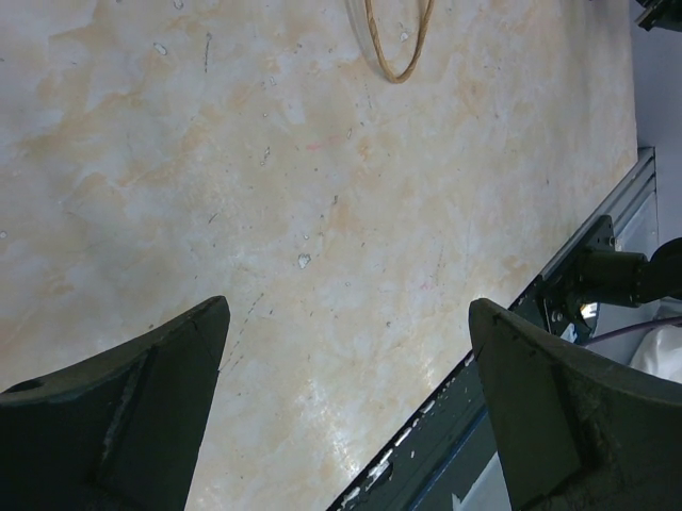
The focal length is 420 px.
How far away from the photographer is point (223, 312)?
0.147 metres

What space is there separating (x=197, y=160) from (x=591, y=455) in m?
0.193

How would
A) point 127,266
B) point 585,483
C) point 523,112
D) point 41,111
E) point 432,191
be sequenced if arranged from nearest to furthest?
point 585,483, point 41,111, point 127,266, point 432,191, point 523,112

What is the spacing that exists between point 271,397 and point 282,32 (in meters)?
0.206

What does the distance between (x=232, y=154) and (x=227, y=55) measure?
0.160 ft

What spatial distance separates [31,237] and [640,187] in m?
0.751

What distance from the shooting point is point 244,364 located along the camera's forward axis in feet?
0.757

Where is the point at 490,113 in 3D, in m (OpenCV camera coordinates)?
(0.125, -0.124, 0.359)

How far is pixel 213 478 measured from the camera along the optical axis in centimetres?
22.5

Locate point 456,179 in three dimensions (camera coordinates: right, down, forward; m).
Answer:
(0.089, -0.062, 0.337)

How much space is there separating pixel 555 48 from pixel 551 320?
0.940 ft

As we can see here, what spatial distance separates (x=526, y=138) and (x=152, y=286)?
1.187 ft

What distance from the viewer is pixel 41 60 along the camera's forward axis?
6.30 inches

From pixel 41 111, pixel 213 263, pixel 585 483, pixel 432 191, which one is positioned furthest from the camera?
pixel 432 191

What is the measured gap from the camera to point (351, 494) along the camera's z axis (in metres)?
0.294

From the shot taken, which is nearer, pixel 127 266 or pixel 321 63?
pixel 127 266

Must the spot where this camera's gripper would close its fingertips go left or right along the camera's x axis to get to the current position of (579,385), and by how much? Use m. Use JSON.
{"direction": "right", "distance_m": 0.043}

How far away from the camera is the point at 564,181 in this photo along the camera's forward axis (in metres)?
0.465

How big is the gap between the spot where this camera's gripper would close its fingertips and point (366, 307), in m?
0.138

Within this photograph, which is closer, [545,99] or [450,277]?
[450,277]

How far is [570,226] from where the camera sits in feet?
1.599

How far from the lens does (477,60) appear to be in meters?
0.339

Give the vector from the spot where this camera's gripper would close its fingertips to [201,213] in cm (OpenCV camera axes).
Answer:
(-7.3, -4.0, 5.8)

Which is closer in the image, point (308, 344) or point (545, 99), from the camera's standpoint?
point (308, 344)

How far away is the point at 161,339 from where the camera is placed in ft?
0.342

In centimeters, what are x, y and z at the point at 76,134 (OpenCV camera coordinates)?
(-11.1, -5.0, 17.0)

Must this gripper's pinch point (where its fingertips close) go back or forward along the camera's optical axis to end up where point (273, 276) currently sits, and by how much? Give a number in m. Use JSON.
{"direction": "forward", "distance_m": 0.088}
